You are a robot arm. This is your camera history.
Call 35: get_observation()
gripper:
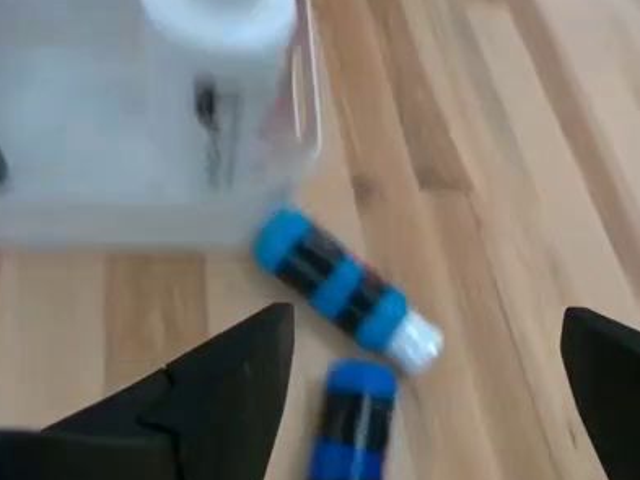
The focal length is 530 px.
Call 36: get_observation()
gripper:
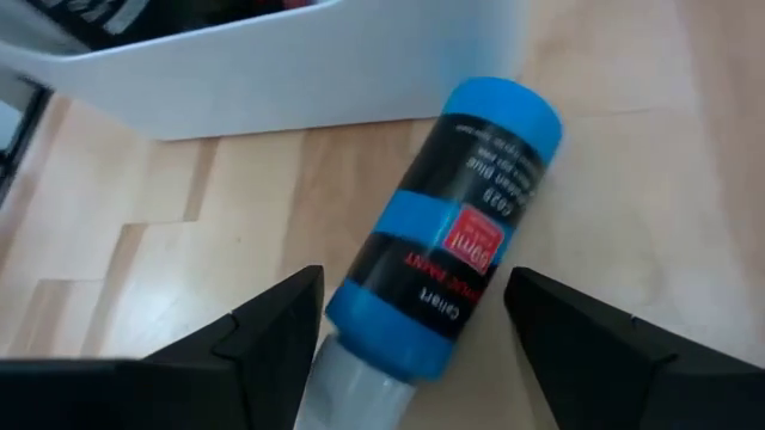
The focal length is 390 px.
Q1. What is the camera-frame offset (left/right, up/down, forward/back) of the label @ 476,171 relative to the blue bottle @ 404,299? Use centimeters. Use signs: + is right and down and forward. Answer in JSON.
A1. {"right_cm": 1.8, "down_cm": -3.0, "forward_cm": 0.5}

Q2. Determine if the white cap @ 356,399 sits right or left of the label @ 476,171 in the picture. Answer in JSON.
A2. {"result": "left"}

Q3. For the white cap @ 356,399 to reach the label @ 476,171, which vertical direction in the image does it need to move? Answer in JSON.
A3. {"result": "up"}

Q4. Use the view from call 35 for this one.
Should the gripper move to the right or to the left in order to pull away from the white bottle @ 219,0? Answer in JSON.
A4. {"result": "right"}

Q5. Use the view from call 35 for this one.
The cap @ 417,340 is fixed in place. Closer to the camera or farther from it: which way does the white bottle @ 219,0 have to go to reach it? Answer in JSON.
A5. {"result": "farther"}

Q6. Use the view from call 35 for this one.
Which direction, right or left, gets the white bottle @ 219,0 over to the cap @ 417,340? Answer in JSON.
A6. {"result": "right"}

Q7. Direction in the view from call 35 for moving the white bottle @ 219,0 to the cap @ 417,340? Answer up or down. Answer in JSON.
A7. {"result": "down"}

